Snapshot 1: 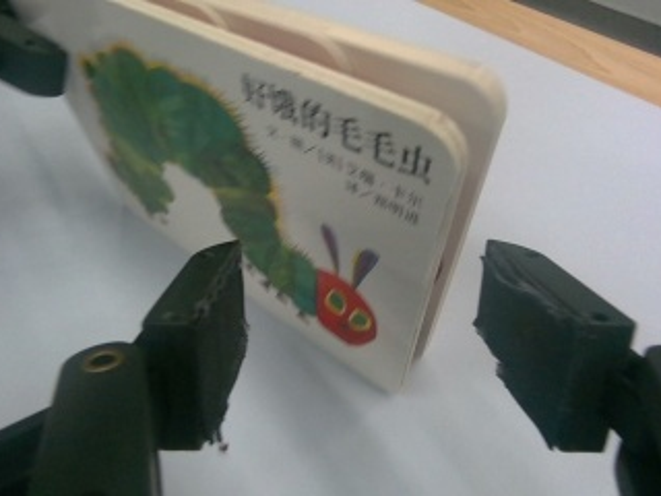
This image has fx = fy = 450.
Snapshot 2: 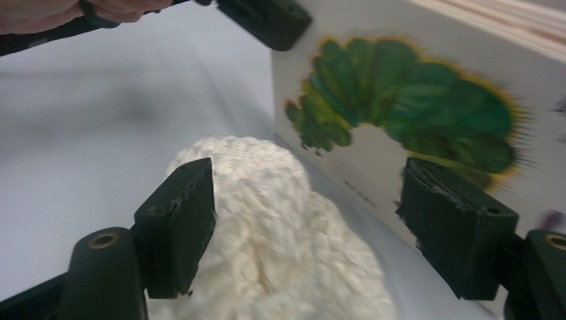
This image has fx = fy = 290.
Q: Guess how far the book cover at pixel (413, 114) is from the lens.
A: 119 millimeters
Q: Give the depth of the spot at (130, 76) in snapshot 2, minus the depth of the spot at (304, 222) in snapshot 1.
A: 135 millimeters
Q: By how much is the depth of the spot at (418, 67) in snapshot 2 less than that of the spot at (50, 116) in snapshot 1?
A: 200 millimeters
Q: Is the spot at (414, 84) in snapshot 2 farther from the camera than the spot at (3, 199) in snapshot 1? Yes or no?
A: no
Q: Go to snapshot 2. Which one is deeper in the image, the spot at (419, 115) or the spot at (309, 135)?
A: the spot at (309, 135)
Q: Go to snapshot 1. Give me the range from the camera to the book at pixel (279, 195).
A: 141 millimeters
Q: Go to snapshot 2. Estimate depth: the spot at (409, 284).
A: 163 millimeters
